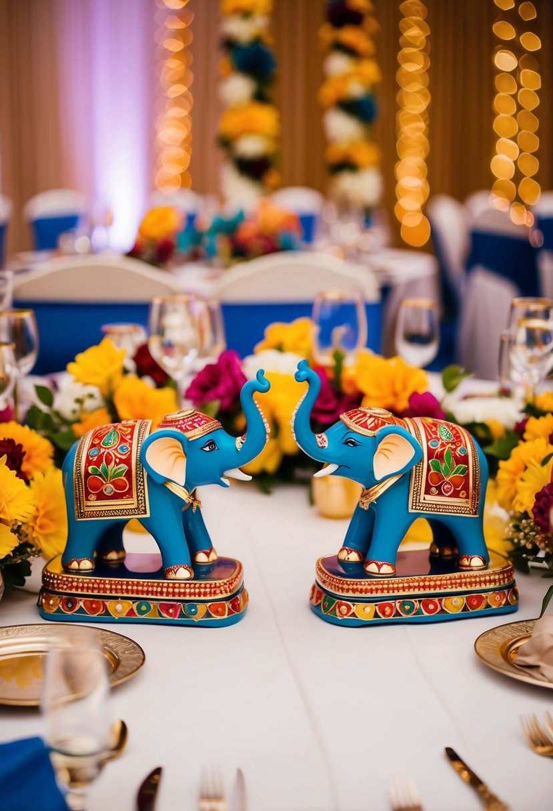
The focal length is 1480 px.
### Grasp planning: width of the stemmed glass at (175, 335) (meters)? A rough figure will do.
0.08

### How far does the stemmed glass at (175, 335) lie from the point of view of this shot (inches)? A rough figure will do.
88

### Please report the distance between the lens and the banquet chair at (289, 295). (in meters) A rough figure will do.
3.25

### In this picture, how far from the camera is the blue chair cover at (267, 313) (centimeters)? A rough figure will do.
325

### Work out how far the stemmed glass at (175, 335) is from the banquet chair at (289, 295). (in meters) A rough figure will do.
1.03

